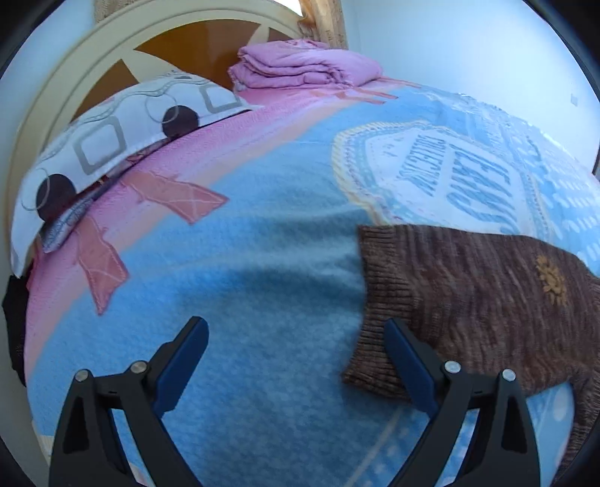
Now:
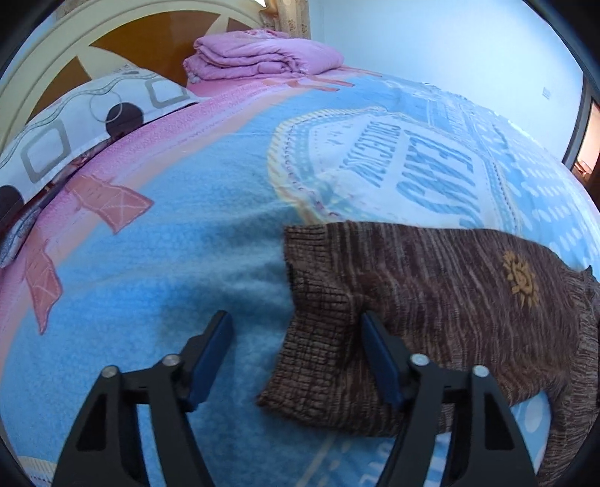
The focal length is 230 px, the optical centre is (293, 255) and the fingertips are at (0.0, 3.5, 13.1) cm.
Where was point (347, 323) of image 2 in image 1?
[412, 307]
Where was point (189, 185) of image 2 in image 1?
[262, 185]
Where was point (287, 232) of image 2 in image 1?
[361, 230]
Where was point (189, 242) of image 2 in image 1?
[272, 235]
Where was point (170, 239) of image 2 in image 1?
[252, 231]
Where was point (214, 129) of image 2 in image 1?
[273, 136]
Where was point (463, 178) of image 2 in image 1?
[502, 190]
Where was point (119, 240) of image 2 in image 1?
[195, 230]
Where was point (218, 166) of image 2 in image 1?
[288, 170]
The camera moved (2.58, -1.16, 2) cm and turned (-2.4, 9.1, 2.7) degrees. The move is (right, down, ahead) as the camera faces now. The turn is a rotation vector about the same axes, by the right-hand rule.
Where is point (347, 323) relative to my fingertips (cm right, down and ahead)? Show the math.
Match in image 1: (412, 307)
Lens distortion: too large to triangulate
Depth by eye ≈ 10.3 cm
Right of the camera ≈ 2.6 cm
Down from the camera ≈ 3.2 cm
From the fingertips = (right, down, depth) − fingertips = (2.6, 3.2, 10.3) − (0.0, 3.5, 13.1) = (2.6, -0.3, -2.8) cm
Between the fingers? maybe
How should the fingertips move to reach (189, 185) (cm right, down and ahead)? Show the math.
Match in image 1: (262, 185)
Lens distortion: too large to triangulate
Depth by eye ≈ 18.0 cm
Right of the camera ≈ -9.1 cm
Down from the camera ≈ -6.2 cm
From the fingertips = (right, down, depth) − fingertips = (-9.1, -6.2, 18.0) − (0.0, 3.5, 13.1) = (-9.1, -9.7, 4.9) cm
Between the fingers? no
